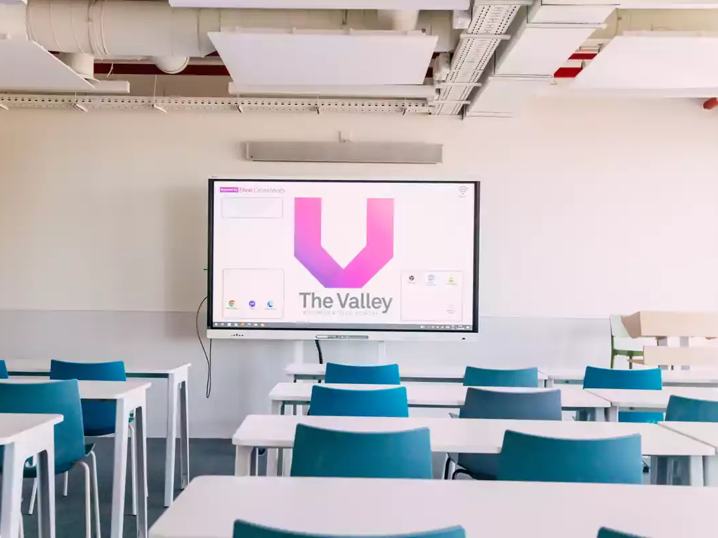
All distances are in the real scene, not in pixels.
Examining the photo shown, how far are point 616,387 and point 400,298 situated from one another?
2.03 meters

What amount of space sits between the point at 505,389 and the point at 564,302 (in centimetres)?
298

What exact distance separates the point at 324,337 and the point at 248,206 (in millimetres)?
1234

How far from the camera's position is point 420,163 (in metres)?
5.78

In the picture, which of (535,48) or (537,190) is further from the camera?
(537,190)

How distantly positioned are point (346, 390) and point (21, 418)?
1.24 m

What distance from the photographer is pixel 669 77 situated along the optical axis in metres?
4.57

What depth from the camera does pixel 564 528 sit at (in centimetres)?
138

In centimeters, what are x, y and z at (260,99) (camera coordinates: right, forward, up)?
(-80, 547, 138)

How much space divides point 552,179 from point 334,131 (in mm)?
1913

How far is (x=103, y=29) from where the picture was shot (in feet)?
12.8

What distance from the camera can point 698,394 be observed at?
11.0 feet

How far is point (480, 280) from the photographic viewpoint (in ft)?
18.9

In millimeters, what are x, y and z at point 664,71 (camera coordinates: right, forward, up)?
(1987, 4427, 1285)

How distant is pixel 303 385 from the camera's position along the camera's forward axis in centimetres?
352

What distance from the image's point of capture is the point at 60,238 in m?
5.72

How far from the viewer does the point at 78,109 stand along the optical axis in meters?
5.74

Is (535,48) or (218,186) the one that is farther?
(218,186)

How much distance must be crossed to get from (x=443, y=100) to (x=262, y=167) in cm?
162

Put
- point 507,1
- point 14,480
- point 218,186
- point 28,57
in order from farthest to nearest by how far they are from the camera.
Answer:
point 218,186 → point 28,57 → point 507,1 → point 14,480

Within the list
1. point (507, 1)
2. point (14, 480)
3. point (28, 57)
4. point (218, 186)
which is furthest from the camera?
point (218, 186)

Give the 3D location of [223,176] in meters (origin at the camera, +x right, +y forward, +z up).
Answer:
(-1.10, 5.42, 0.75)
